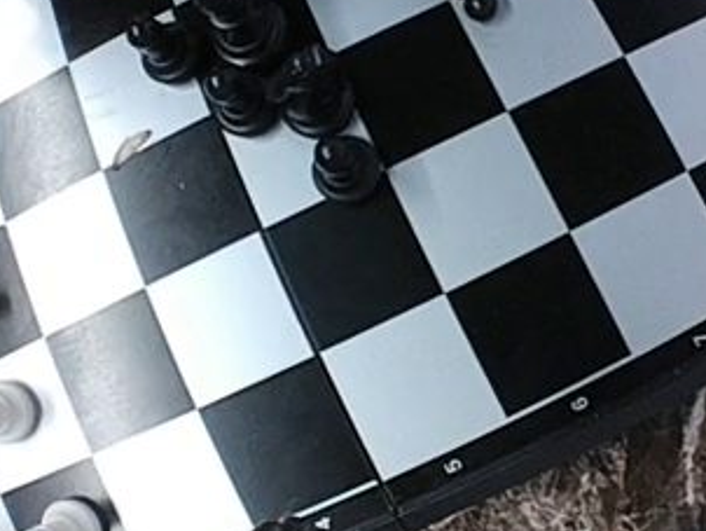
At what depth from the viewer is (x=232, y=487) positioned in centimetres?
18.4

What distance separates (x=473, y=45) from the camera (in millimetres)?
183

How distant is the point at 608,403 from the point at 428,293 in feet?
0.156

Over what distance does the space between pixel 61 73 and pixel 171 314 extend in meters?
0.070

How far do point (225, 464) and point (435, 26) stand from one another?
115 mm

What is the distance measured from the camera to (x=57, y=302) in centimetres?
19.4

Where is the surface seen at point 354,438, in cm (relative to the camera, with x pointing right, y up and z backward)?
(0.0, -3.9, -18.0)

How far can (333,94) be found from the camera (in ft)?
0.587

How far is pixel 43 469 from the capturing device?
192mm

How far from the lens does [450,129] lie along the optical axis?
182mm

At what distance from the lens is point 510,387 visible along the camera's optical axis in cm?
17.6

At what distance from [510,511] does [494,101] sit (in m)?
0.099

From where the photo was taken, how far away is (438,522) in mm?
192

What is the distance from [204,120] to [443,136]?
5.8cm

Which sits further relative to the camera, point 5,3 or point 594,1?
point 5,3

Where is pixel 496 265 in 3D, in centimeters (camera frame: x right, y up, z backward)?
(3.2, 0.0, -17.8)

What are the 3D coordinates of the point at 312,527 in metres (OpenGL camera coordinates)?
(-0.011, -0.061, -0.180)

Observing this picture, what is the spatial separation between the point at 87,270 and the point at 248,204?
1.77 inches

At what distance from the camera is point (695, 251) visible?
171mm

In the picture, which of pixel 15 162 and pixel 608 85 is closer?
pixel 608 85

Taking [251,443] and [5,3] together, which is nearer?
[251,443]
